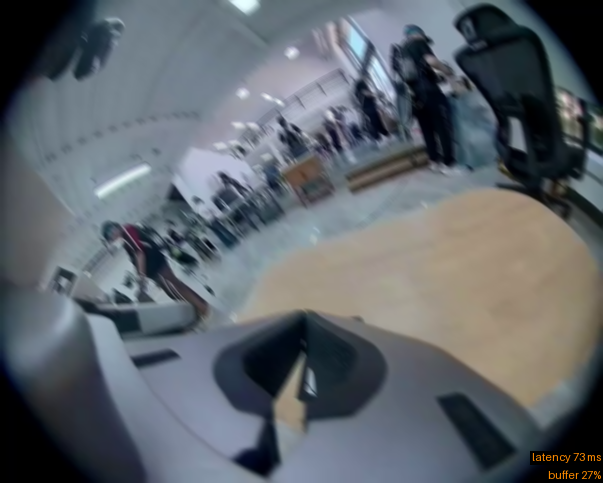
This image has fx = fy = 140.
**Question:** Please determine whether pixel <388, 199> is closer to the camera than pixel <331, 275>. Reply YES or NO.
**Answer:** NO

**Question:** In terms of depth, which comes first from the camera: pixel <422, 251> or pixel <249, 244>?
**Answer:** Pixel <422, 251>, by the look of it.

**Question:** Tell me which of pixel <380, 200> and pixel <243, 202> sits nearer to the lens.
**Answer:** The closer one is pixel <380, 200>.

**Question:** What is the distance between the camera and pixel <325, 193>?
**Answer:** Depth: 2.47 meters.

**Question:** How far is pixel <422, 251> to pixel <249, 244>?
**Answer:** That's roughly 2.85 meters.

